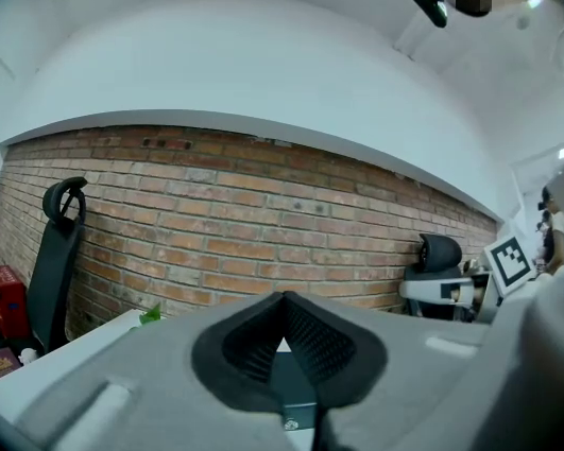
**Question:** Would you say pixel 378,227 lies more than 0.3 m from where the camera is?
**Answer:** Yes.

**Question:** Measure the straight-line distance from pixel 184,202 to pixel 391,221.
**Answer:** 0.837 m.

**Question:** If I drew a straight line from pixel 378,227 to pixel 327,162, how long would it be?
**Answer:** 0.349 m.

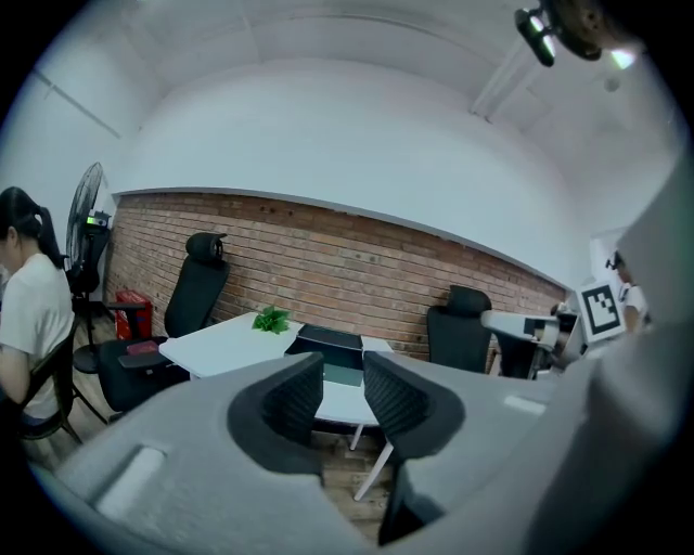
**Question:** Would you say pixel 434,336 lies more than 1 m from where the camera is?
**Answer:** No.

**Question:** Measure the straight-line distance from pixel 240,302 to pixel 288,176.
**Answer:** 0.766 m.

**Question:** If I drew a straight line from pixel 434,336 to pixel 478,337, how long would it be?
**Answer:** 0.335 m.

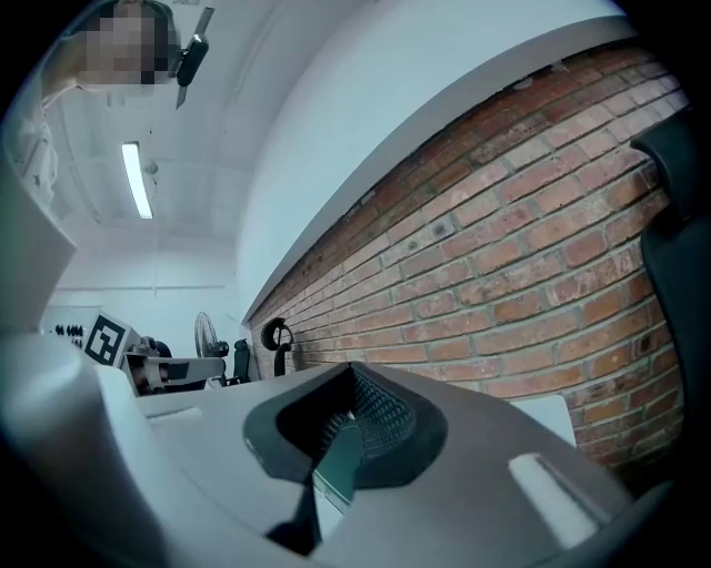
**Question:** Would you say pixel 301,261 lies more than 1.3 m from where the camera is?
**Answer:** No.

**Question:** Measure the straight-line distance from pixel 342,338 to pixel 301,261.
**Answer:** 0.506 m.

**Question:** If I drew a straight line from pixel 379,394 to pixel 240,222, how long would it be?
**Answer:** 2.916 m.

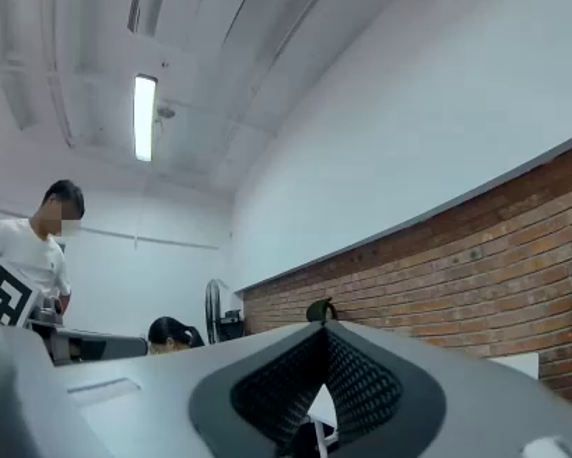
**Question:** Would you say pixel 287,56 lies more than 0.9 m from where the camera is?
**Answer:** Yes.

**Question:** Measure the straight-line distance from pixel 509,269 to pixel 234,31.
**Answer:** 2.366 m.

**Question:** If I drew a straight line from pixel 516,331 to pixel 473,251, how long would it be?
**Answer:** 0.370 m.

